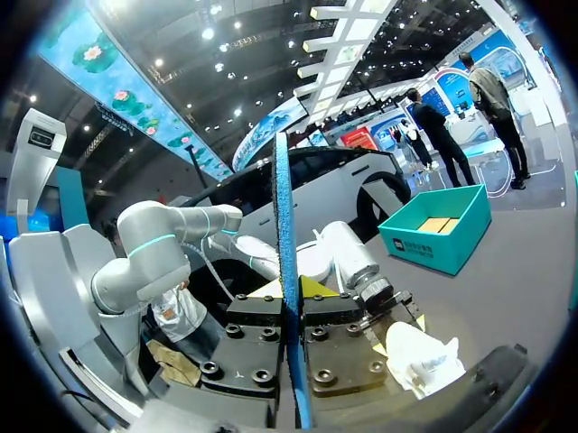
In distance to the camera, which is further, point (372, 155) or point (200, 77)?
point (200, 77)

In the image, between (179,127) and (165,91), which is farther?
(179,127)

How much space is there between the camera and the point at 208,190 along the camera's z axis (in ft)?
8.543

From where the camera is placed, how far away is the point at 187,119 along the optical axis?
17.565 ft

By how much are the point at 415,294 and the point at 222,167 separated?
24.371 ft

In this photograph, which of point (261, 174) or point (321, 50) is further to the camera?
point (321, 50)

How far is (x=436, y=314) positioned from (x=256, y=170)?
264.7 centimetres

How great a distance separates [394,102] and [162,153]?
10.579 meters

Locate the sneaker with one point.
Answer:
(420,356)

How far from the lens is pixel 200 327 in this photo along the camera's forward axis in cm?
100.1

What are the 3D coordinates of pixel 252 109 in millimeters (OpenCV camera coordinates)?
(-1557, -3760, 6521)

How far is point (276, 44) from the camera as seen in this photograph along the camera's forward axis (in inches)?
167.56

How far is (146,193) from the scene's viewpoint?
211.02 inches

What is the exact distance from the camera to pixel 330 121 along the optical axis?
7.491 meters

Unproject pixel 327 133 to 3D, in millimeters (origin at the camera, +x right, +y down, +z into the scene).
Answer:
(1401, -3086, 7379)

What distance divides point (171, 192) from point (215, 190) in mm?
4316

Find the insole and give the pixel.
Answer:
[282, 207]

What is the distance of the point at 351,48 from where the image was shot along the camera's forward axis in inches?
194.33

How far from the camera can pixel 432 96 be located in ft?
15.794
